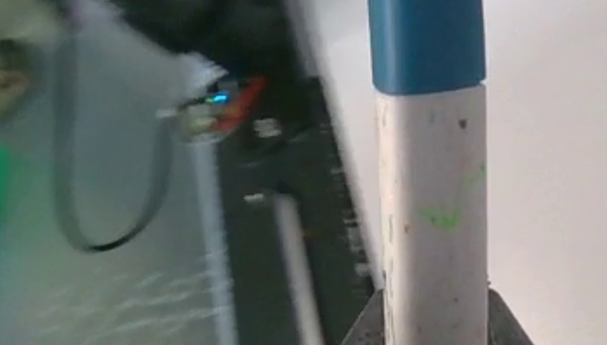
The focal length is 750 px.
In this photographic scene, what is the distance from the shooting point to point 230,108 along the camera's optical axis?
0.64 metres

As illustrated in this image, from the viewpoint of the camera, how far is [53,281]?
0.74 meters

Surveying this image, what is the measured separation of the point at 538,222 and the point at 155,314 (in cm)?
32.9

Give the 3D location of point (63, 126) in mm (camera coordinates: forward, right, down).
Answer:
(844, -243, -46)

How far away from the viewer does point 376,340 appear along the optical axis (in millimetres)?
107

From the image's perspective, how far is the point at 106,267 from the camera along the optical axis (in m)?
0.69

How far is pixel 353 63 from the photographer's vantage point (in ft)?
1.89

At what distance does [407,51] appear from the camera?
8.0 cm

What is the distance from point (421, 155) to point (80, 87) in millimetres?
808

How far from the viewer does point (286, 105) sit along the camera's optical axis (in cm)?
59.9

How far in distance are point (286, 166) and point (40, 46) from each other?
1.651 feet

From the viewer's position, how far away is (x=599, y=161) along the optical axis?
0.40 metres

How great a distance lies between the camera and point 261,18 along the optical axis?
2.074 ft

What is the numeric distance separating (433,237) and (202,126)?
58.7 centimetres

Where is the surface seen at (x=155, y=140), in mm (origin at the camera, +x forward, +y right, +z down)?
(711, -127, -28)

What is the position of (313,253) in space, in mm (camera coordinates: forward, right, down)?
(525, 9, 56)

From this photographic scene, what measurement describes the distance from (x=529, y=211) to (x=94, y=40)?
59.4 centimetres
